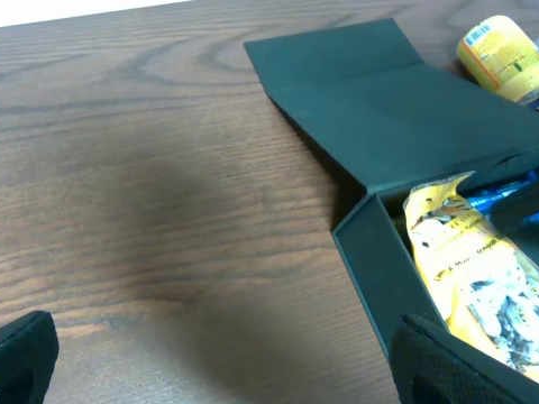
Prompt: If this photo were mirrored left to right, would the plump yellow packet near <505, 310> end up on the right half?
A. no
B. yes
Response: A

Prompt: If someone looks at this photo as it is, which side, left or right, should they search for the plump yellow packet near <505, 310>?
A. left
B. right
Response: B

